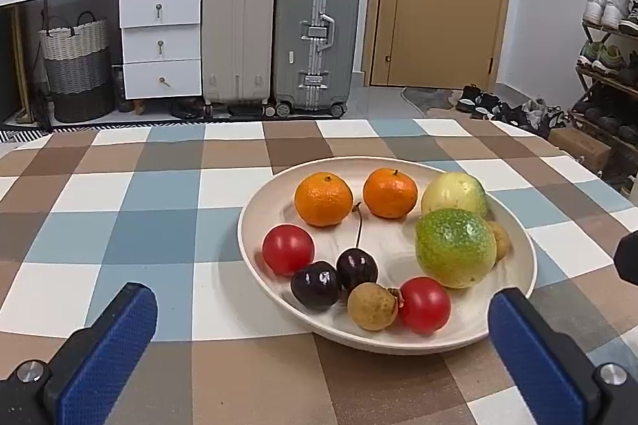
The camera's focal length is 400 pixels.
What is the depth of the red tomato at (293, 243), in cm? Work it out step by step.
Physical size ~ 3.4 cm
Edge pixels: (266, 262), (308, 234)
Apparent size = sqrt((308 - 266)**2 + (262 - 234)**2) = 50 px
Distance from the camera = focal length * physical size / apparent size = 400 * 3.4 / 50 = 27.2 cm
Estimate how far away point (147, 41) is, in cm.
164.1
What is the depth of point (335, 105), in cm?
187.8
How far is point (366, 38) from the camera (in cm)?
233.9
